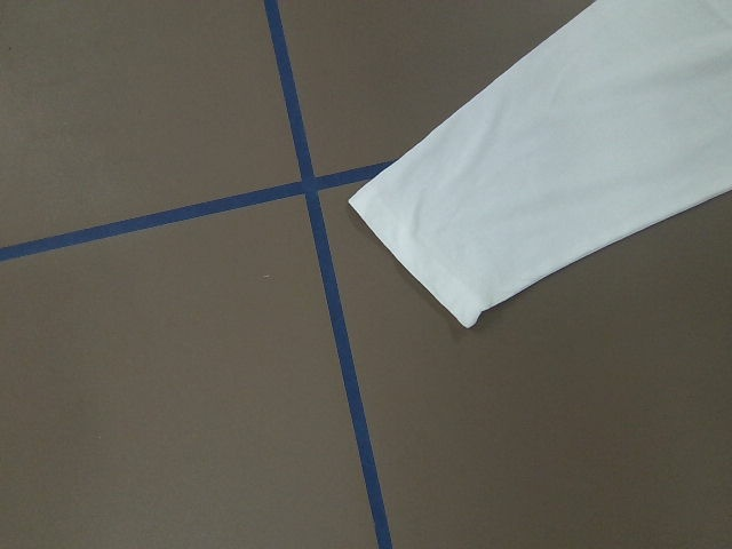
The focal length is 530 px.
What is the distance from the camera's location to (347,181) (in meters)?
0.40

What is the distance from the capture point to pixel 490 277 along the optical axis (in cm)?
38.7

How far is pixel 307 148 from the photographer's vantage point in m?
0.40

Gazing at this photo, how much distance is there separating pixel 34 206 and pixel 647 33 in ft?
1.57

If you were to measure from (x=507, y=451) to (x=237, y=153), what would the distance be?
0.971 feet

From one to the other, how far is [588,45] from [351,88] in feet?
0.58

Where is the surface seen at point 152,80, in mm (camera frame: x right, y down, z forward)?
(-164, -151, 406)

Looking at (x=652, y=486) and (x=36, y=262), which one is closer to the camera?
(x=652, y=486)

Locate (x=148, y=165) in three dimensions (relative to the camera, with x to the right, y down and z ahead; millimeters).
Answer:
(-166, -85, 404)

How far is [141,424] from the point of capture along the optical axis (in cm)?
39.6

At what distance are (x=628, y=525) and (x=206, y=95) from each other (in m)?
0.44

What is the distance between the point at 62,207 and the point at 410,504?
0.34m

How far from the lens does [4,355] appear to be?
0.40 metres

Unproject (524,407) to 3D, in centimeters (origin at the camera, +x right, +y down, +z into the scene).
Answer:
(11.4, 9.4, 38.4)

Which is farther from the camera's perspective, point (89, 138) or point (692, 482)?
point (89, 138)

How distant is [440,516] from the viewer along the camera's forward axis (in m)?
0.38

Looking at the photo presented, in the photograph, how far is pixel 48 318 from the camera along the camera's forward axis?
40.2 cm

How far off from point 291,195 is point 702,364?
32.3 cm

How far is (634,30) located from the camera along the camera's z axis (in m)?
0.39

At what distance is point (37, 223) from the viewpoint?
15.97 inches
